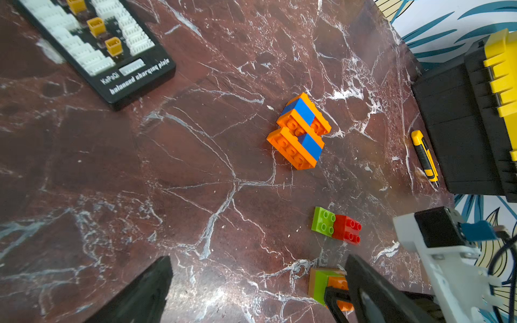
- how far to strafe and how far to raise or lower to aim at the orange-and-blue lego assembly at (297, 140)
Use millimetres. A rough figure will do. Use signs: + is right and down.
= (48, -10)
- Need the left-right offset of the lime-green brick at (324, 219) wrt the fingertips. Use millimetres. A rough figure will do. Positive means right.
= 94
- Determine the axial distance between the fingertips and the lime-green brick at (324, 219). Use millimetres. A rough figure will do.
= 131
- What advance is still needed to bring the fingertips level with the orange-and-blue lego assembly at (297, 140)? Use millimetres. A rough figure will do.
= 143
